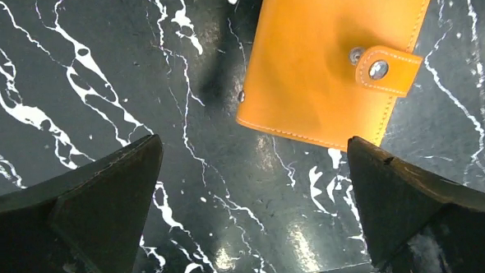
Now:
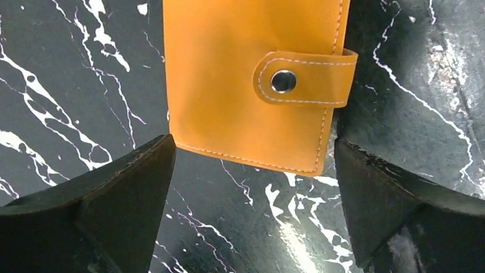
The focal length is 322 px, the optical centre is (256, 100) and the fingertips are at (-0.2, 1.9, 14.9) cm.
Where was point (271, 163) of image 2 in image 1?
[336, 143]
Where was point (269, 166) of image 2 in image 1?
[332, 146]
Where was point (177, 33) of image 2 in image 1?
[277, 22]
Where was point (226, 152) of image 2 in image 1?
[295, 132]
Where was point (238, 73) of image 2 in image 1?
[331, 61]
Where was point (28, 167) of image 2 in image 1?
[46, 147]
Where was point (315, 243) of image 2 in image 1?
[343, 222]
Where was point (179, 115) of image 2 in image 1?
[255, 96]
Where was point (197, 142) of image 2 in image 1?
[268, 122]
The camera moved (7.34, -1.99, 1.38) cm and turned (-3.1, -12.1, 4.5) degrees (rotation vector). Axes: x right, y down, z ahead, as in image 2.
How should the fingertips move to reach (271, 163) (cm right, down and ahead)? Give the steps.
In image 1: (336, 143)
Lens distortion: small
Corrected for the turn = (336, 143) rotated by (3.1, 12.1, -4.5) degrees = (415, 118)
Parallax in x = 415 - 271 = 144 px
Pixels from centre = 415 - 256 = 159 px
Depth = (focal length * move right - pixels from centre * move ahead) / parallax = (322 * 7.34 - 159 * 1.38) / 144 = (2363.48 - 219.42) / 144 = 2144.06 / 144 = 14.9 cm
Right of the camera = (x - centre x) * depth / focal length = (271 - 256) * 14.9 / 322 = 0.7 cm
Down from the camera = (y - centre y) * depth / focal length = (163 - 100) * 14.9 / 322 = 2.9 cm
From the fingertips = (right, down, depth) - fingertips = (0.7, 2.9, 14.9) - (-0.2, 1.9, 14.9) = (0.9, 1.0, 0.0) cm
Between the fingers? yes
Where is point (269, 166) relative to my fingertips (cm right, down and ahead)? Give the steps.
In image 1: (332, 146)
Lens distortion: small
Corrected for the turn = (332, 146) rotated by (3.1, 12.1, -4.5) degrees = (411, 122)
Parallax in x = 411 - 269 = 142 px
Pixels from centre = 411 - 256 = 155 px
Depth = (focal length * move right - pixels from centre * move ahead) / parallax = (322 * 7.34 - 155 * 1.38) / 142 = (2363.48 - 213.9) / 142 = 2149.58 / 142 = 15.1 cm
Right of the camera = (x - centre x) * depth / focal length = (269 - 256) * 15.1 / 322 = 0.6 cm
Down from the camera = (y - centre y) * depth / focal length = (166 - 100) * 15.1 / 322 = 3.1 cm
From the fingertips = (right, down, depth) - fingertips = (0.6, 3.1, 15.1) - (-0.2, 1.9, 14.9) = (0.8, 1.2, 0.2) cm
Between the fingers? yes
